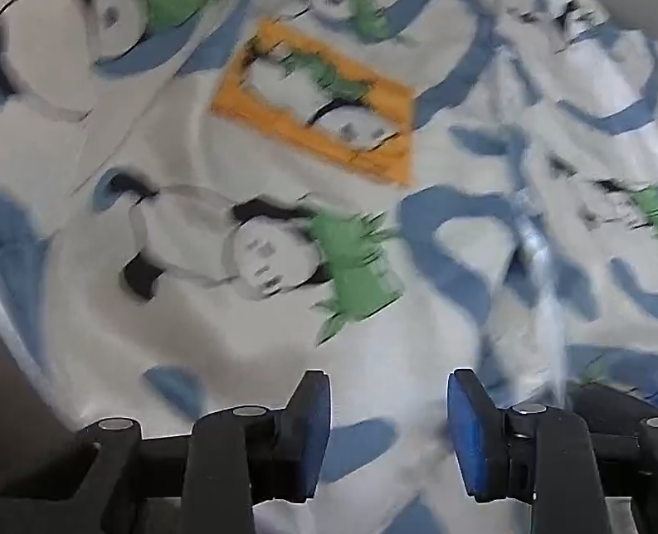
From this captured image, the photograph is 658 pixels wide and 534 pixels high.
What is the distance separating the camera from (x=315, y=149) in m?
0.274

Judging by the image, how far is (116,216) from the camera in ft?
0.660

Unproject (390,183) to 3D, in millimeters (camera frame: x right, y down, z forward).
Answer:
(28, -38, 280)

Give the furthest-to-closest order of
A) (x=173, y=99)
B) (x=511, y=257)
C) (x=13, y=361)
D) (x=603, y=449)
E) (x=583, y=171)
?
1. (x=583, y=171)
2. (x=511, y=257)
3. (x=173, y=99)
4. (x=13, y=361)
5. (x=603, y=449)

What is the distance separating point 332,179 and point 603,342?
0.146m

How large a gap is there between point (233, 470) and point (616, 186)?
0.366 meters

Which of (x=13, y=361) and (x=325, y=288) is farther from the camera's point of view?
(x=325, y=288)

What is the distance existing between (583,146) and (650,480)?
0.355 m

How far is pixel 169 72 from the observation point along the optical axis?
9.41 inches

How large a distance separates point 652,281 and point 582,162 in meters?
0.095

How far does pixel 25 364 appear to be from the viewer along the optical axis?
0.148m

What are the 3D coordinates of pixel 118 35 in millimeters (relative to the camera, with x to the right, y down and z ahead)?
(-87, -91, 226)

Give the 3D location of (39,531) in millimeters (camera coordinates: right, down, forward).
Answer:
(-37, 33, 65)

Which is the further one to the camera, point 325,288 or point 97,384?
point 325,288

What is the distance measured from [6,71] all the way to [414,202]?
0.180 m

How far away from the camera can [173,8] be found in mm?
244

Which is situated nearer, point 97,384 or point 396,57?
point 97,384

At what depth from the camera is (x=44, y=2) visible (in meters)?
0.192

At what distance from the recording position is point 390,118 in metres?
0.318

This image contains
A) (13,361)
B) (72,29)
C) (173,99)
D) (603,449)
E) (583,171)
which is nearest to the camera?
(603,449)

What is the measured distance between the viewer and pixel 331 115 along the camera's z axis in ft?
0.972

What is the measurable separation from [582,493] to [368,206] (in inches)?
7.88

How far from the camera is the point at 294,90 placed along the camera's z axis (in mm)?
300
